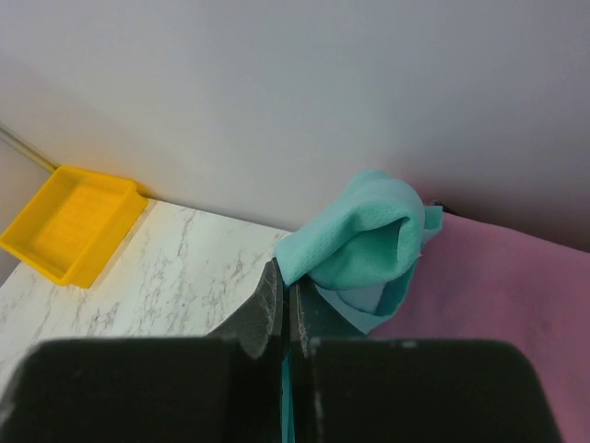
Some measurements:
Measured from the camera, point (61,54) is 0.436 m away.
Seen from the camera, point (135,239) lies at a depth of 0.752 m.
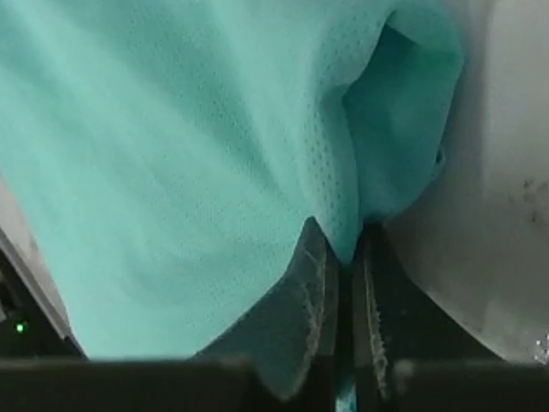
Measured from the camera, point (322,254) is 0.121 m away.
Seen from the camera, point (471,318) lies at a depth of 0.135 m.
